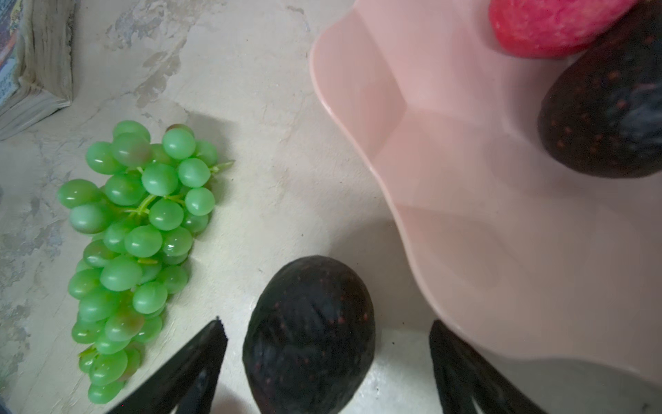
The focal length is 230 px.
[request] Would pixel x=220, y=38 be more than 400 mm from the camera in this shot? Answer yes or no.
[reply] No.
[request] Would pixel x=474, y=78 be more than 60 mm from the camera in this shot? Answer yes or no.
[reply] Yes.
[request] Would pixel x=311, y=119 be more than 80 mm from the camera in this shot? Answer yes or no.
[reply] Yes.
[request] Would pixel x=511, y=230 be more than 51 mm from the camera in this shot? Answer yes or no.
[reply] Yes.
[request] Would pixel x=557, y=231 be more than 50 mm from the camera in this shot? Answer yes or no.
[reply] Yes.
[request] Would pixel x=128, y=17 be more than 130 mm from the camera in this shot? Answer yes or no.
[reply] Yes.
